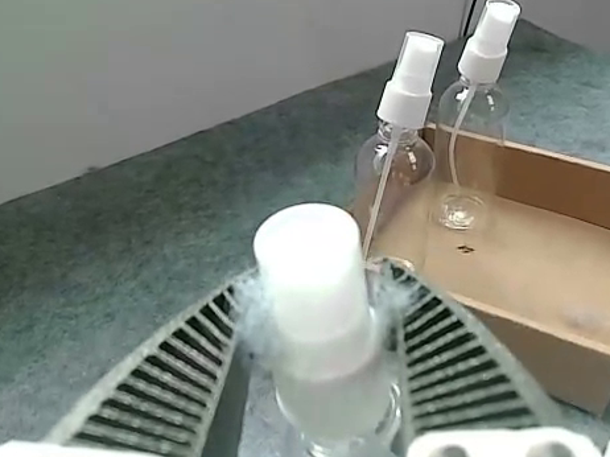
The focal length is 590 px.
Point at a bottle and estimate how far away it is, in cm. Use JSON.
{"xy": [473, 108], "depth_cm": 34.6}
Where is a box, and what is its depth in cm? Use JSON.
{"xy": [555, 276], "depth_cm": 35.4}
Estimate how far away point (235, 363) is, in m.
0.108
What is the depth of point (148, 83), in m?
0.457
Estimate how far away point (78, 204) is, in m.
0.426
